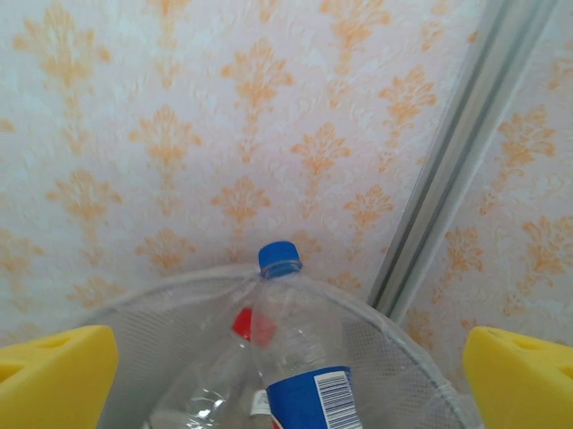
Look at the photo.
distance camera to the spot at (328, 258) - 42.3 centimeters
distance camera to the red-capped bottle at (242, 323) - 27.4 centimeters
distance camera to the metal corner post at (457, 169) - 35.0 centimeters
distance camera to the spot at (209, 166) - 32.3 centimeters
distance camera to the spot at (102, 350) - 8.7 centimeters
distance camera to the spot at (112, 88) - 26.8 centimeters
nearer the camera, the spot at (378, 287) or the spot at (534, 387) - the spot at (534, 387)
